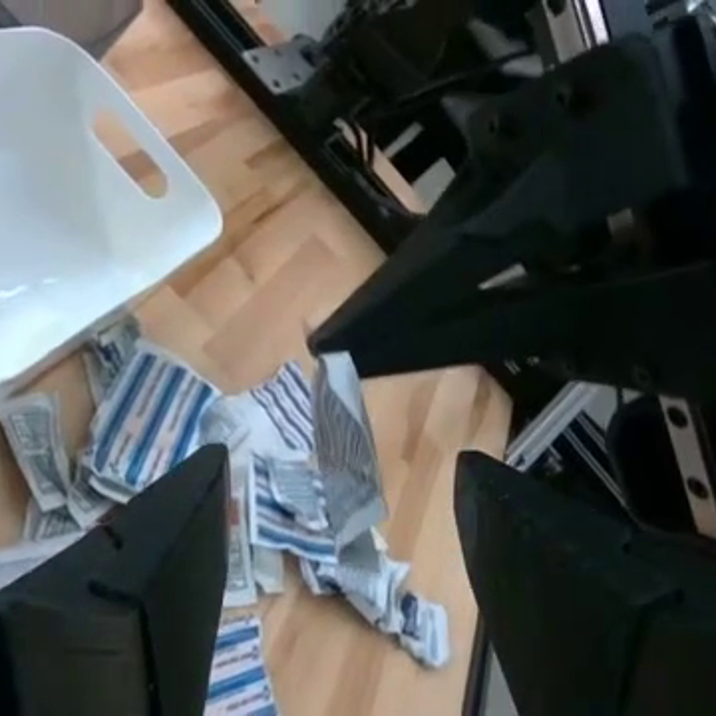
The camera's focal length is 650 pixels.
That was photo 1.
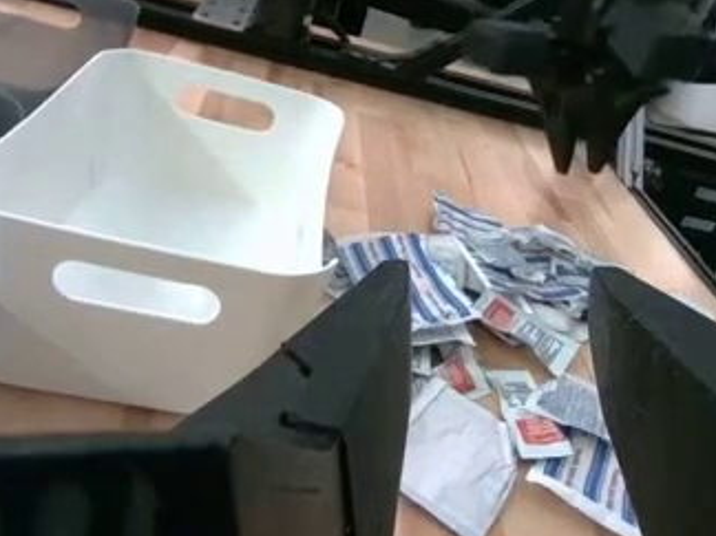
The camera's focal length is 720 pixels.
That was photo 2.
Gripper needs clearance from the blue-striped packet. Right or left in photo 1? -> Right.
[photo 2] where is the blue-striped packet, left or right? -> Right.
